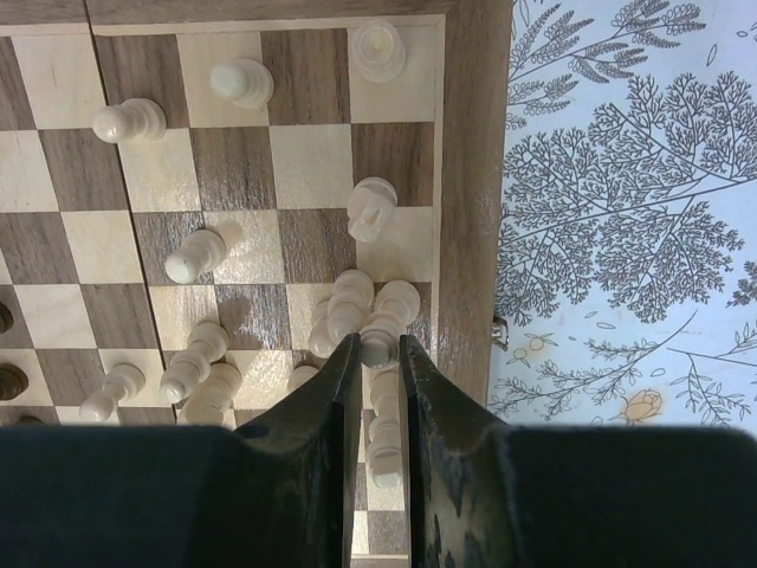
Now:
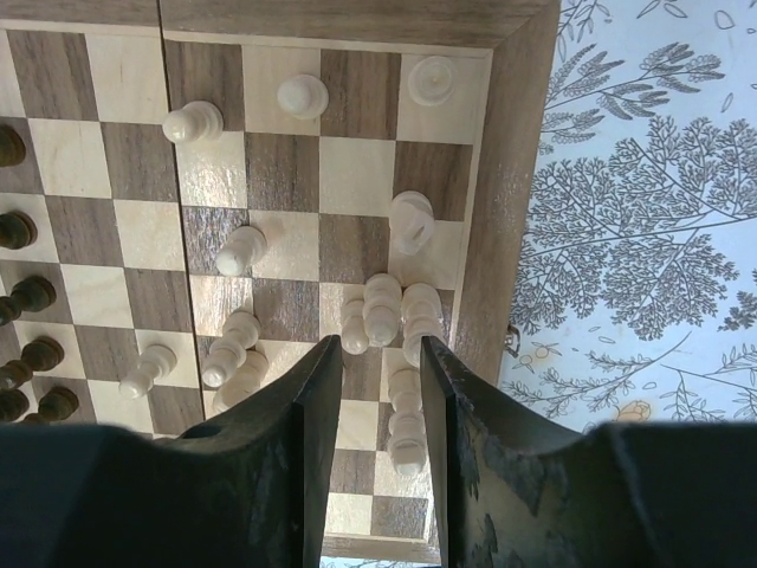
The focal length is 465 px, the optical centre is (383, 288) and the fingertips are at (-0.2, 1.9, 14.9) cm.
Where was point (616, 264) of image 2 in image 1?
[608, 242]
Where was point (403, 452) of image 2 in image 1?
[383, 461]
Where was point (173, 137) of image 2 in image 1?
[105, 137]
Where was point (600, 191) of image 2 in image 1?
[582, 163]
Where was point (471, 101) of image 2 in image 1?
[426, 73]
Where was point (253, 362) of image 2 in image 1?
[223, 375]
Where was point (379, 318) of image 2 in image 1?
[343, 315]
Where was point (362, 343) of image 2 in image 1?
[330, 345]
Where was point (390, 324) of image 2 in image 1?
[356, 322]
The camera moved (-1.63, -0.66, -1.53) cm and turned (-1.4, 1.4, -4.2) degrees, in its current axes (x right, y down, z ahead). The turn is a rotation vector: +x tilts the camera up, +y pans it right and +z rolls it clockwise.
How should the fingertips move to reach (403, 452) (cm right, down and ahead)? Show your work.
Same point in image 1: (383, 461)
Lens distortion: small
Corrected for the turn = (383, 461) rotated by (1.4, -1.4, 4.2) degrees = (360, 447)
Disparity in x = 360 - 403 = -43 px
Pixels from centre = 360 - 383 = -23 px
Depth = (focal length * move right - pixels from centre * move ahead) / disparity = (465 * (-1.63) - (-23) * (-1.53)) / (-43) = (-757.95 - 35.19) / (-43) = -793.14 / (-43) = 18.4 cm
Right of the camera = (x - centre x) * depth / focal length = (403 - 383) * 18.4 / 465 = 0.8 cm
Down from the camera = (y - centre y) * depth / focal length = (452 - 288) * 18.4 / 465 = 6.5 cm
From the fingertips = (right, down, depth) - fingertips = (0.8, 6.5, 18.4) - (-0.2, 1.9, 14.9) = (1.0, 4.6, 3.5) cm
Would closing now pinch that exact spot? no
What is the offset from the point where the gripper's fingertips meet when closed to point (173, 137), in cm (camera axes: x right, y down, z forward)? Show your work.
Same point in image 1: (105, 137)
Lens distortion: small
Corrected for the turn = (105, 137) rotated by (1.4, -1.4, 4.2) degrees = (99, 101)
Disparity in x = 99 - 173 = -74 px
Pixels from centre = 99 - 383 = -284 px
Depth = (focal length * move right - pixels from centre * move ahead) / disparity = (465 * (-1.63) - (-284) * (-1.53)) / (-74) = (-757.95 - 434.52) / (-74) = -1192.47 / (-74) = 16.1 cm
Right of the camera = (x - centre x) * depth / focal length = (173 - 383) * 16.1 / 465 = -7.3 cm
Down from the camera = (y - centre y) * depth / focal length = (137 - 288) * 16.1 / 465 = -5.2 cm
From the fingertips = (right, down, depth) - fingertips = (-7.3, -5.2, 16.1) - (-0.2, 1.9, 14.9) = (-7.1, -7.1, 1.2) cm
Would closing now pinch that exact spot? no
